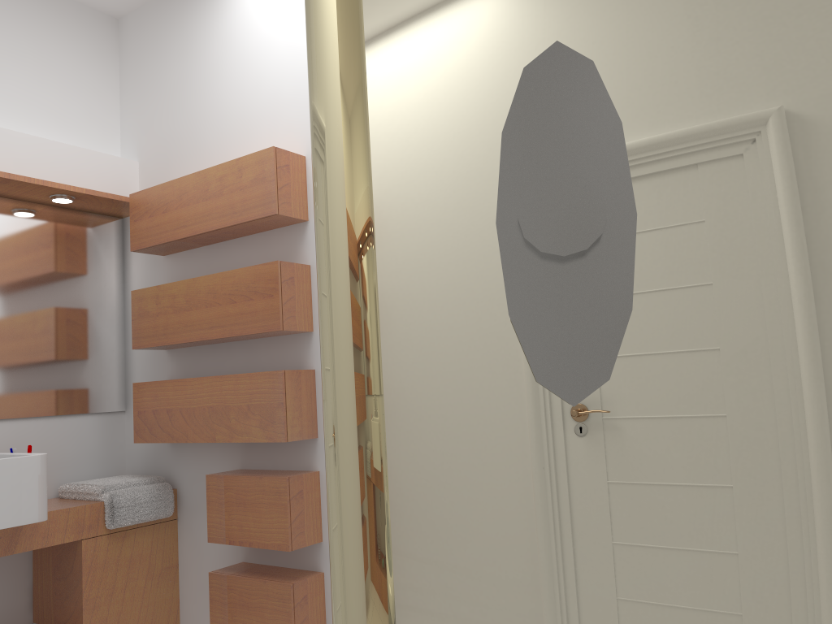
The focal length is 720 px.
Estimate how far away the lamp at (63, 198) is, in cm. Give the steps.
Edge pixels: (50, 198), (74, 200)
Real span ≈ 9.9 cm
Span in the image = √((74 − 50)² + (200 − 198)²) = 24 px
Distance = focal length × real span ÷ span in the image = 720 × 9.9 ÷ 24 = 297.0 cm
